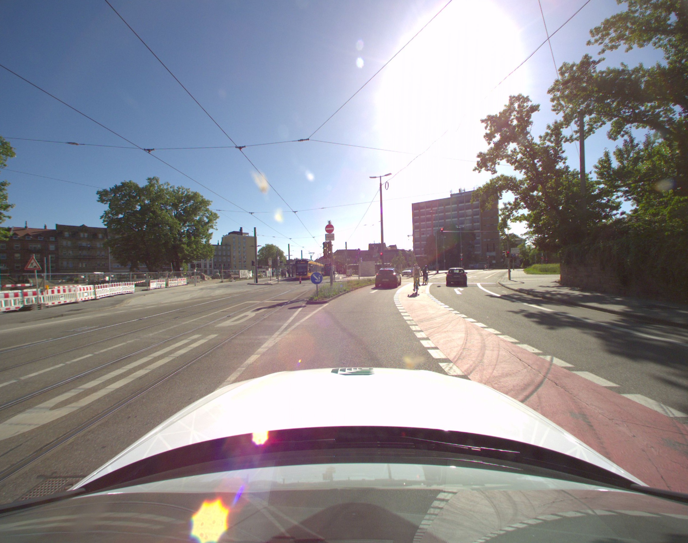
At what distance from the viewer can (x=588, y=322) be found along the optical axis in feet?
23.6

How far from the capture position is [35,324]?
8.98 meters

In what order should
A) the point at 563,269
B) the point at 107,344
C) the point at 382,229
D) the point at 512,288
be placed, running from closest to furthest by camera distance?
1. the point at 107,344
2. the point at 512,288
3. the point at 563,269
4. the point at 382,229

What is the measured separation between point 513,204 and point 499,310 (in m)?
17.6

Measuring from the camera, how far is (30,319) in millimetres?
10236

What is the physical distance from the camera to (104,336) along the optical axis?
21.4ft

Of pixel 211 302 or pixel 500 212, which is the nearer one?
pixel 211 302

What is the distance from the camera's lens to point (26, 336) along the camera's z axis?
677 centimetres

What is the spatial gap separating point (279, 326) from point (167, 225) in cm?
5596

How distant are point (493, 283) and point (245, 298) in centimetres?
2111

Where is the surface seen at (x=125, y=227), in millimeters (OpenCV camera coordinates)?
(-40277, -7600, 46535)

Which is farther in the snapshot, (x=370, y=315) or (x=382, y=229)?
(x=382, y=229)

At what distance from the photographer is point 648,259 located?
10.1m

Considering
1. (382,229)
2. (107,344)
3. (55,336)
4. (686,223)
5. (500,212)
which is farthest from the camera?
(382,229)

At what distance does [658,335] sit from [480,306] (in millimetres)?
4741

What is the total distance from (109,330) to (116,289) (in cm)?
2011

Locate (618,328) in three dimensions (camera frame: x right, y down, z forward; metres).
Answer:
(6.79, 1.46, 6.49)

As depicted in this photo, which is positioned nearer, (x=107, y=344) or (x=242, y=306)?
(x=107, y=344)

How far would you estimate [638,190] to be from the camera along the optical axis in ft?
61.4

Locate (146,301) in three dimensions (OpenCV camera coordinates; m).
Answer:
(-13.11, 2.00, 16.65)

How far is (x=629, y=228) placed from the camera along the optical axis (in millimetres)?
12484

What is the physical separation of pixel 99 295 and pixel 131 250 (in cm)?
3590

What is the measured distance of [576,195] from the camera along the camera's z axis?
59.2ft
